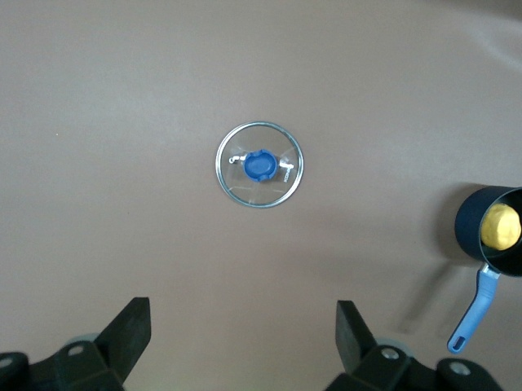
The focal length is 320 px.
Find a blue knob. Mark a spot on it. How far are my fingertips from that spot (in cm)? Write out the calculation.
Where the fingertips would meet: at (243, 318), depth ≈ 16.4 cm
Blue knob: at (259, 164), depth ≈ 58.3 cm
Ahead = object depth - fingertip depth = 58.3 - 16.4 = 41.9 cm
Right of the fingertips ≈ 0.3 cm
Down from the fingertips ≈ -12.5 cm
Straight-line distance = √(ahead² + right² + down²) = √(41.9² + 0.3² + (-12.5)²) = 43.7 cm
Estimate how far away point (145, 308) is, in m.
0.146
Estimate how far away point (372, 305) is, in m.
0.667
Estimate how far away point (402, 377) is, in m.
0.095
